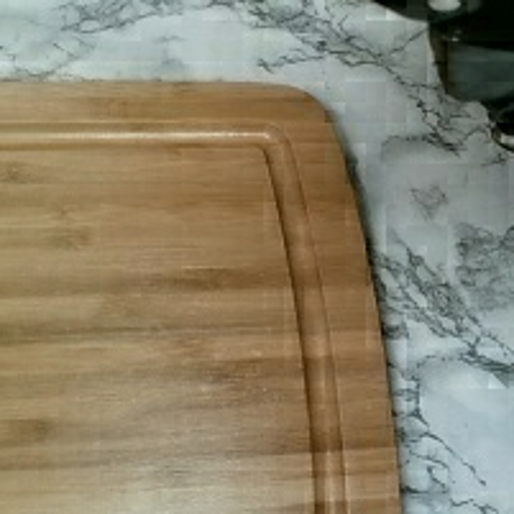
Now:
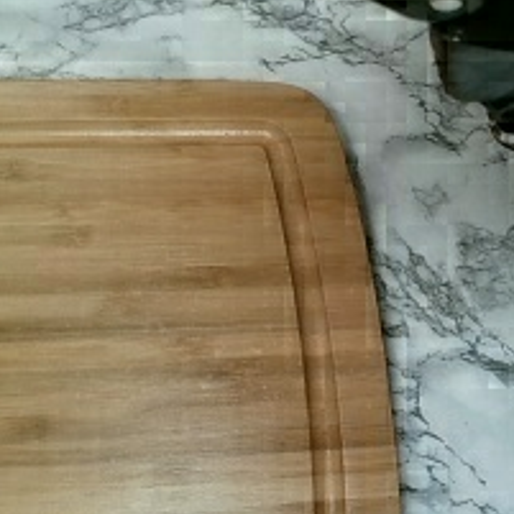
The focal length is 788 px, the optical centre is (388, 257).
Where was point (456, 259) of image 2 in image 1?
[455, 260]
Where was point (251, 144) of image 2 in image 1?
[250, 146]
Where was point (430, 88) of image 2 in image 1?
[429, 88]
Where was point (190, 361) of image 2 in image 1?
[190, 364]
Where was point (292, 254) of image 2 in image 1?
[292, 256]
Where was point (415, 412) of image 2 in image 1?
[415, 413]
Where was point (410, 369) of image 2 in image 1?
[410, 370]
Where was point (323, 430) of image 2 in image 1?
[324, 432]
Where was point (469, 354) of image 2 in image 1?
[468, 354]
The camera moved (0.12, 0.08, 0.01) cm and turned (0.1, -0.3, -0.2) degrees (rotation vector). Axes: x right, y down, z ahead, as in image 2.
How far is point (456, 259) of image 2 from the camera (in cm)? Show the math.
Match in image 1: (455, 260)
Lens distortion: small
Without the rotation = (455, 260) rotated by (-0.1, 0.3, 0.2) degrees = (459, 262)
Shift in x = 459 - 456 = 3 px, too small to triangulate
Estimated depth ≈ 27.9 cm
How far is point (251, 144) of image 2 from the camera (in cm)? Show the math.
Match in image 1: (250, 146)
Lens distortion: small
Without the rotation = (250, 146) rotated by (-0.1, 0.3, 0.2) degrees = (255, 147)
Shift in x = 255 - 251 = 4 px, too small to triangulate
Estimated depth ≈ 26.3 cm
